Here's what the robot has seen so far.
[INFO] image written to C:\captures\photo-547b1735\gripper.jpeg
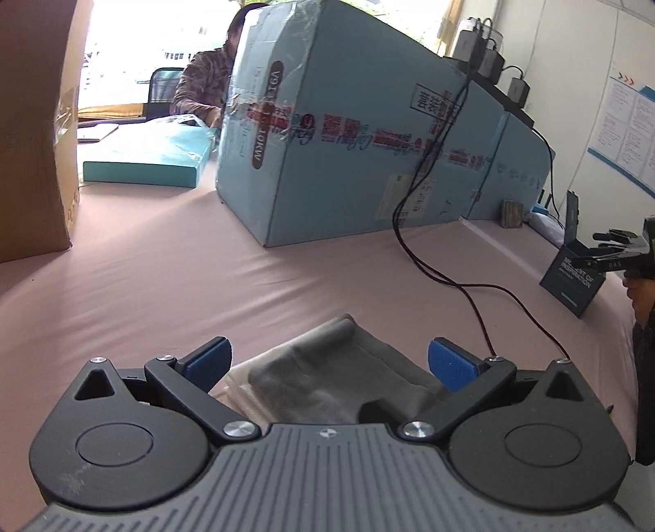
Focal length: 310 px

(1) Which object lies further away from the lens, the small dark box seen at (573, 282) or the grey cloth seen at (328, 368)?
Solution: the small dark box
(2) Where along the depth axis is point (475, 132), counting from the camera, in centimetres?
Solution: around 48.5 cm
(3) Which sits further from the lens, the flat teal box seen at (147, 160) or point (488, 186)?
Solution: point (488, 186)
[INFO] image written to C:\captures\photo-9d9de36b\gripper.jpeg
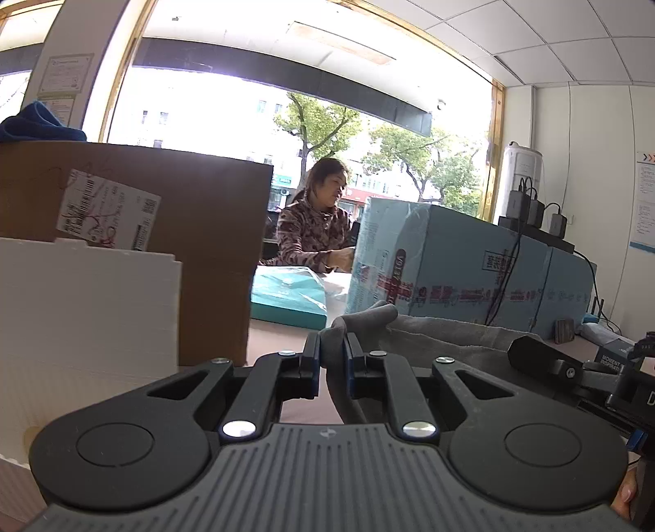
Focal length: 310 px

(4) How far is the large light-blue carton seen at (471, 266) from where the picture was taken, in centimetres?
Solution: around 50.7 cm
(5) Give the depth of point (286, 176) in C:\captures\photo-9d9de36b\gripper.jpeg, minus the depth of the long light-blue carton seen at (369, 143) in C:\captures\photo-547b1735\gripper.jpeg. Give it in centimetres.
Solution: 338.9 cm
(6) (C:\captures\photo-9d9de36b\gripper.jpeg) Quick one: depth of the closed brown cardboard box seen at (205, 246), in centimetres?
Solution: around 35.6 cm
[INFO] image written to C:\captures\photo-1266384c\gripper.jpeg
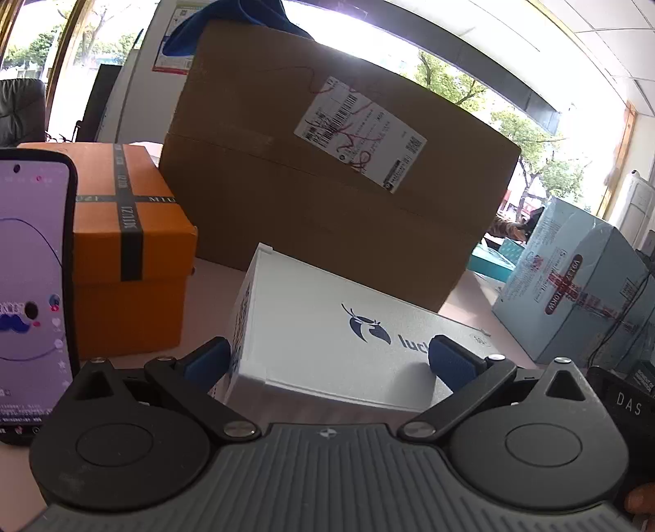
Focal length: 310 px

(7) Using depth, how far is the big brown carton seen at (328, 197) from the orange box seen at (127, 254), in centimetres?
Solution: around 23.0 cm
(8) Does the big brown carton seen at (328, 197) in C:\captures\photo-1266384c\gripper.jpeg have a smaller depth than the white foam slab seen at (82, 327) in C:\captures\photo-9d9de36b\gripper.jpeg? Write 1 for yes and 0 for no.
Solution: 0
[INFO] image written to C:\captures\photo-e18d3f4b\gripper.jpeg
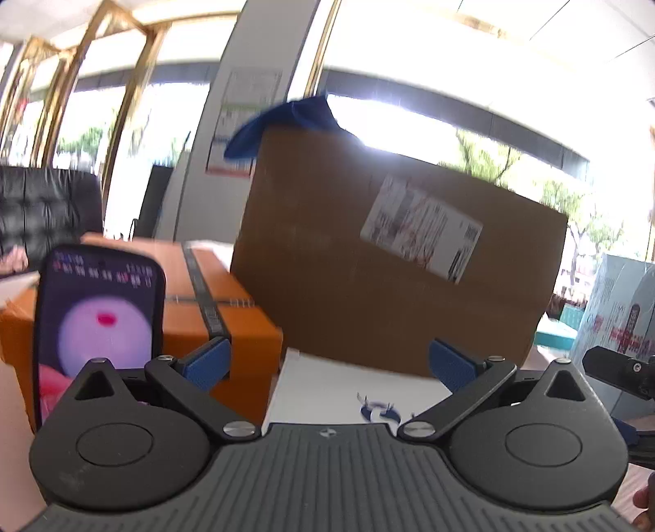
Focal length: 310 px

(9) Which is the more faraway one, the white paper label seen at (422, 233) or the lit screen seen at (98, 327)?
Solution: the white paper label
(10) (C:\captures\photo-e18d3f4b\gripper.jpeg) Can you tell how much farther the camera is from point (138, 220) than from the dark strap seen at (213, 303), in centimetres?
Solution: around 179.3 cm
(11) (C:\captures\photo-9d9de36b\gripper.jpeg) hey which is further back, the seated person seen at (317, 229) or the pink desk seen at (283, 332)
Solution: the seated person
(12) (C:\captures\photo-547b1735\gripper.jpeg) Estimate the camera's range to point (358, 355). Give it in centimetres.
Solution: around 22.6 cm
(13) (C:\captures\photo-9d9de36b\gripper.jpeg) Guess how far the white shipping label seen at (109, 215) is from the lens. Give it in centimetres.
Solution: around 29.5 cm
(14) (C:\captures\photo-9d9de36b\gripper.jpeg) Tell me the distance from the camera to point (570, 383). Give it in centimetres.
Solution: around 11.4 cm
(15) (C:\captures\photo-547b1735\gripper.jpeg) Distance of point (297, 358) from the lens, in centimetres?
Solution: around 20.3 cm
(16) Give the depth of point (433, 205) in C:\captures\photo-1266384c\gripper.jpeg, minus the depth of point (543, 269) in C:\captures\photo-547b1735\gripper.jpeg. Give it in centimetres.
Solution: -23.3 cm
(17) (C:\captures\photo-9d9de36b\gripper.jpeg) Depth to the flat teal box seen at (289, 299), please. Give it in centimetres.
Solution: around 67.7 cm
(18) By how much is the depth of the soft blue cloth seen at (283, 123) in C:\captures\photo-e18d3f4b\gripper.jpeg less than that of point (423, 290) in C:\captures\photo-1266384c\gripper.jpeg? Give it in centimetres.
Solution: 8.0 cm
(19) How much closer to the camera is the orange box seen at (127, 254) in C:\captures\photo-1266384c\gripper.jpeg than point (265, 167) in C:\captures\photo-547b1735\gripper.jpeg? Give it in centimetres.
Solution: 15.2 cm
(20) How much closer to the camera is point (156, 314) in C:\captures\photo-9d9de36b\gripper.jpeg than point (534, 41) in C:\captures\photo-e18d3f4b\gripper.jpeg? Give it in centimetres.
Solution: 136.9 cm
